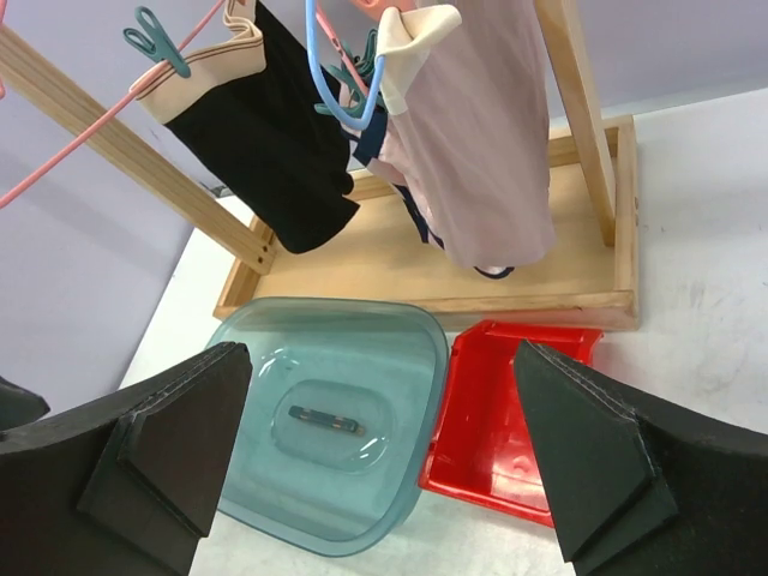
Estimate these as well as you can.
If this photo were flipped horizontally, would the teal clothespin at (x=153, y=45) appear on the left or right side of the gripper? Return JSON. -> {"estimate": "right"}
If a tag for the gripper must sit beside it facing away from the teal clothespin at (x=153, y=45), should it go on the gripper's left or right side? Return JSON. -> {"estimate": "right"}
